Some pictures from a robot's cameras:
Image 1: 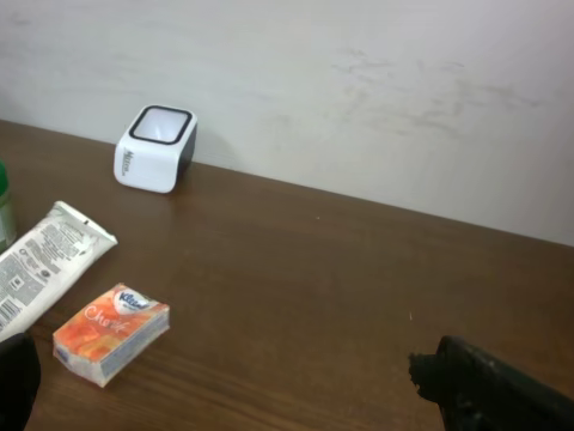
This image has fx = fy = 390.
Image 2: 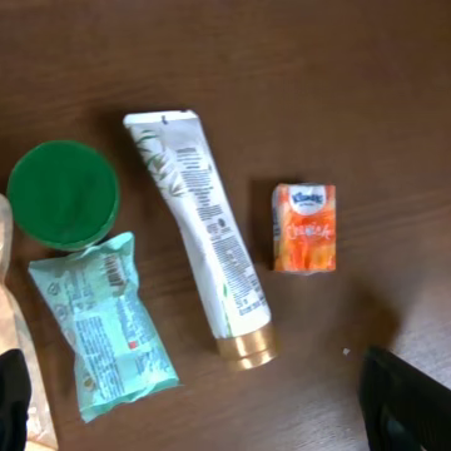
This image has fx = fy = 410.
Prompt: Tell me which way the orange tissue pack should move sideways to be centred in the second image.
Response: left

